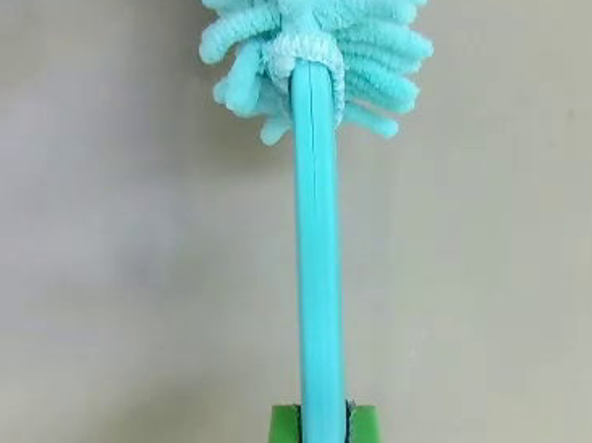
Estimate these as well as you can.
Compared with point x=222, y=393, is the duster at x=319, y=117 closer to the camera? Yes
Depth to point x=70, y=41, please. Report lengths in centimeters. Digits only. 25.0
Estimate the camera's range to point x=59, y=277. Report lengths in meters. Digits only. 0.241
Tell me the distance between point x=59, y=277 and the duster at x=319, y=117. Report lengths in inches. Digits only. 6.3
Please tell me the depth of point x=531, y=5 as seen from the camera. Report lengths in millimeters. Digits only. 337
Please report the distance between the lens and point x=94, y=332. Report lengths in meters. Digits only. 0.244
